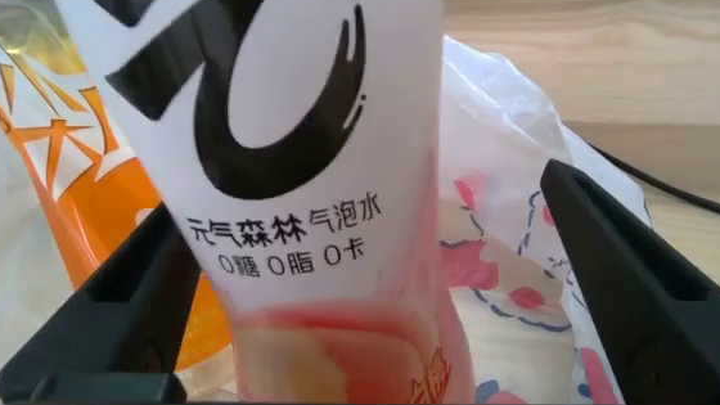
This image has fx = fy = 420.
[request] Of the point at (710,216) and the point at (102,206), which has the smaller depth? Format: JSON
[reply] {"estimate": "point at (102,206)"}
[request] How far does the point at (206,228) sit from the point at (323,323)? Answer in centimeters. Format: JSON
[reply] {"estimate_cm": 3.0}
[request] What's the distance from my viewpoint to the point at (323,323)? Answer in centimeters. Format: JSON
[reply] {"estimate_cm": 8.0}
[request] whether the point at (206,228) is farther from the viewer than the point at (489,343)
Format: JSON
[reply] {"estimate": false}
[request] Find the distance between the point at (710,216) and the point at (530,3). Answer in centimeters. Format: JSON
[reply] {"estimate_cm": 23.0}
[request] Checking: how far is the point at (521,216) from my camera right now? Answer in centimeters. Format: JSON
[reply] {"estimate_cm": 20.5}
